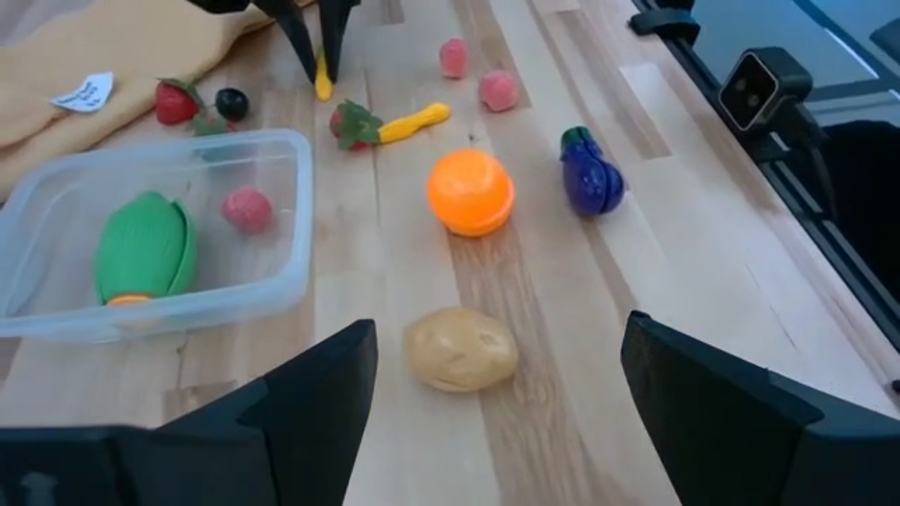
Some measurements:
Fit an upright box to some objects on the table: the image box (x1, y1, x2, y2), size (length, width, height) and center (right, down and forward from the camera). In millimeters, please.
- orange toy fruit: [428, 149, 515, 238], [49, 44, 45], [12, -30, 289] mm
- purple toy eggplant: [560, 126, 624, 215], [67, 30, 34], [88, -51, 307] mm

